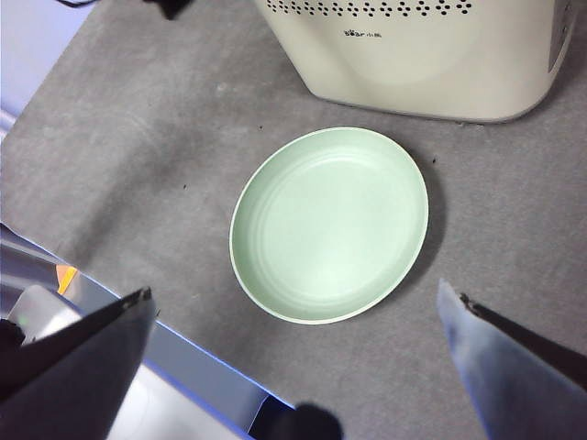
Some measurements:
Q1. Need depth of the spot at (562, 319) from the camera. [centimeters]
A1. 29.8 centimeters

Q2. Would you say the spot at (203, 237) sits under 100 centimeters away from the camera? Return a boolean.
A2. true

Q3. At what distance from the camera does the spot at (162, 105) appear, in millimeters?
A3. 596 millimeters

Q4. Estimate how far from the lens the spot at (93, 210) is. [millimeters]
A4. 568 millimeters

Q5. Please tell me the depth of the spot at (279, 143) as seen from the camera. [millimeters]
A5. 475 millimeters

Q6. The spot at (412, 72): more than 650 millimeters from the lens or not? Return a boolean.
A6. false

